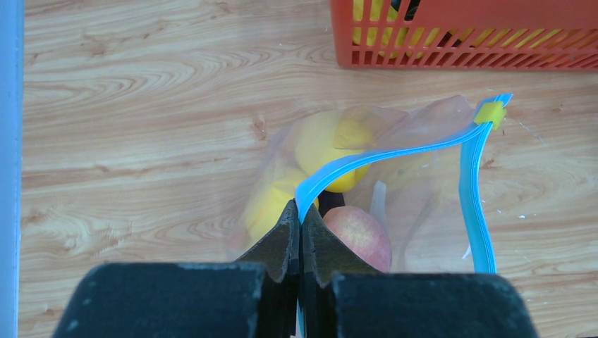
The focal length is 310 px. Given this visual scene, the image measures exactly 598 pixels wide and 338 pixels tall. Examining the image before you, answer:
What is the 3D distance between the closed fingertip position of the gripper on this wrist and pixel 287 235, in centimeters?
4.9

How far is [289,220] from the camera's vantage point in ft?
0.376

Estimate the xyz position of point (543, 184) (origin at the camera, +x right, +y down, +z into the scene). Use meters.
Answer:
(0.284, 0.015, 0.358)

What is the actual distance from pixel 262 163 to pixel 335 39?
0.544 feet

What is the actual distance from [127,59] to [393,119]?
1.190 ft

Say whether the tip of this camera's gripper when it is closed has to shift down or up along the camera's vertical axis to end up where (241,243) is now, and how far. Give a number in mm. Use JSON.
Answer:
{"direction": "down", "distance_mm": 68}

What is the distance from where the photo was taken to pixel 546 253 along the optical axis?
1.139 ft

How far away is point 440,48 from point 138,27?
392 millimetres

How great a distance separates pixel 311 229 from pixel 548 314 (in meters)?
0.383

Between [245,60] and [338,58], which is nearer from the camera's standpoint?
[338,58]

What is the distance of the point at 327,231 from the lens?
10.5 cm

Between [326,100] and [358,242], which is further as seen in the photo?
[326,100]

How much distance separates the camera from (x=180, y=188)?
1.253ft

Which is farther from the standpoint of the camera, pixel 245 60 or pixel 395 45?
pixel 245 60

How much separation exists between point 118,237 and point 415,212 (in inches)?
14.42

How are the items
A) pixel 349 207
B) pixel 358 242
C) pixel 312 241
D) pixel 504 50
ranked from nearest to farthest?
pixel 312 241 < pixel 358 242 < pixel 349 207 < pixel 504 50

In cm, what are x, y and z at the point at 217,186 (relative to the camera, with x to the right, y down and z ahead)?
(-10.8, 1.9, 38.0)

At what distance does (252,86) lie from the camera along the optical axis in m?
0.396

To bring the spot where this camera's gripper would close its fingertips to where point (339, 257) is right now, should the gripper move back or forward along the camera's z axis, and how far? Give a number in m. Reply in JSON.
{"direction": "back", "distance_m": 0.066}

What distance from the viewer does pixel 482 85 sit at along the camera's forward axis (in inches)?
14.93

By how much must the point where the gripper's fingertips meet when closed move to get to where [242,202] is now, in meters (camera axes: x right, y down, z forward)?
(-0.074, 0.020, 0.226)

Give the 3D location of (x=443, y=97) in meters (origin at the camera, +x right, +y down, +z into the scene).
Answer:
(0.175, -0.093, 0.380)

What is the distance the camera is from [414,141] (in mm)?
365

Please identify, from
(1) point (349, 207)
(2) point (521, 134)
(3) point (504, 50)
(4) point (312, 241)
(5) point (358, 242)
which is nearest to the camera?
(4) point (312, 241)

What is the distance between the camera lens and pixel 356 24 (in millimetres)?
281

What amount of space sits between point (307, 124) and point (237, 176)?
10.9cm

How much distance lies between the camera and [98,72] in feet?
1.348
